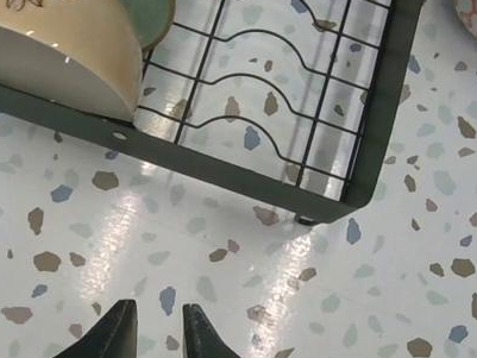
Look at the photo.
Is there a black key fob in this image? Nope
how far forward must the claw go to be level with the cream flowered bowl
(Unit: mm) Leave out the unit. 131
